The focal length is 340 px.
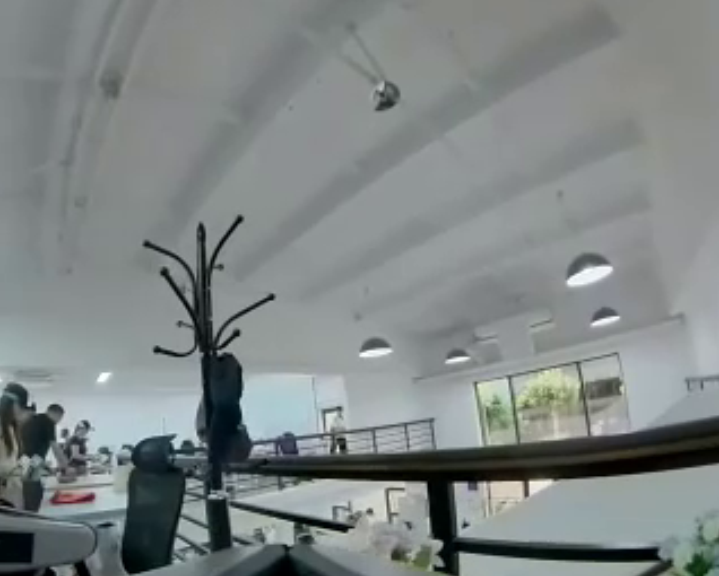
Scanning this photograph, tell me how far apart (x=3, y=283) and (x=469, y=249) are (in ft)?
20.927

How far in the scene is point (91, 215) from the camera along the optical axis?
2.973 metres

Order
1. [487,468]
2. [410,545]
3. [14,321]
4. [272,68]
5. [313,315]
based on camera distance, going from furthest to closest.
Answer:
[313,315], [14,321], [272,68], [487,468], [410,545]

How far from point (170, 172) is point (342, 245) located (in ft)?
7.956

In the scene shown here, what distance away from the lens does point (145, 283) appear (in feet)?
14.105

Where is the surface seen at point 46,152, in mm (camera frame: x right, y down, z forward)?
(-2451, -1319, 2144)

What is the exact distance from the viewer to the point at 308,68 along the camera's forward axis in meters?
2.462

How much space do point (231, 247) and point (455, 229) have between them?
292.9 centimetres

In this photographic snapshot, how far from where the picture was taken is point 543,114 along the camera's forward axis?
3.205m

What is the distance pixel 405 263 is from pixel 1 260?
5.402 metres

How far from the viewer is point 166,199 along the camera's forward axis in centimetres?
327.0

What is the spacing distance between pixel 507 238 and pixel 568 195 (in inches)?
39.47

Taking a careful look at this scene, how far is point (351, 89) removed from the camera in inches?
113.80

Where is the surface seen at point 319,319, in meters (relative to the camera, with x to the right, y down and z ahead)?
(-0.674, 0.535, 5.938)

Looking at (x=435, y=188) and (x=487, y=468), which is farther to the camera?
(x=435, y=188)

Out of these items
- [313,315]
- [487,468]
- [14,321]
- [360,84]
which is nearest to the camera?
[487,468]

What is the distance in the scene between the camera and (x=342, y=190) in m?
3.935

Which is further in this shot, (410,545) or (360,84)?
(360,84)

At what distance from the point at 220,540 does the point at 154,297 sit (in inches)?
180.99

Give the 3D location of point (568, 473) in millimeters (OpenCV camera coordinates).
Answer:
(436, 336, 587)

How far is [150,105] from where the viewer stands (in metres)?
2.345

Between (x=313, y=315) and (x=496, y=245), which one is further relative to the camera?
(x=313, y=315)

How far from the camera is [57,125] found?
2015 mm
